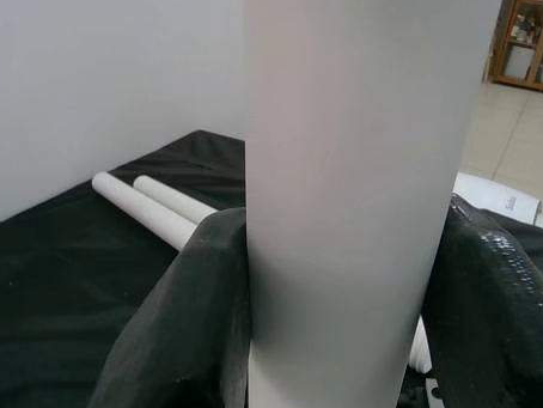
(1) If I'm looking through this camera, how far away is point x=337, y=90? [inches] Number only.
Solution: 2.4
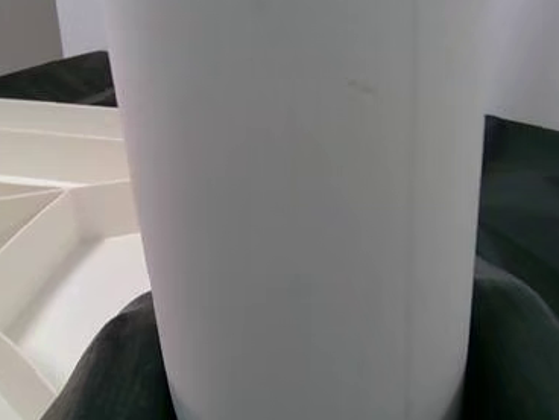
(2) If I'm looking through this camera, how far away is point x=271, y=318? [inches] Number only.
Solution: 2.3
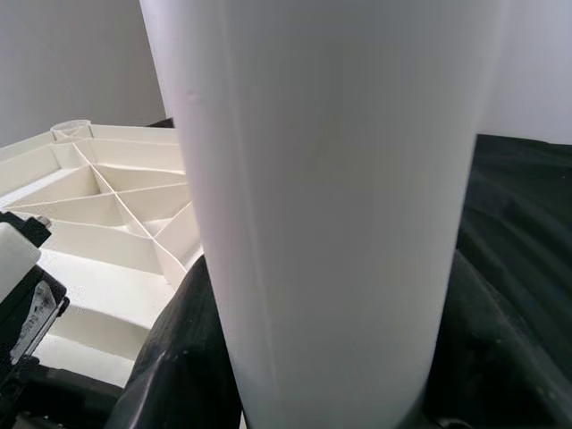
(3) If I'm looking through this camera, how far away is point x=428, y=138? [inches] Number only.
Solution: 1.9
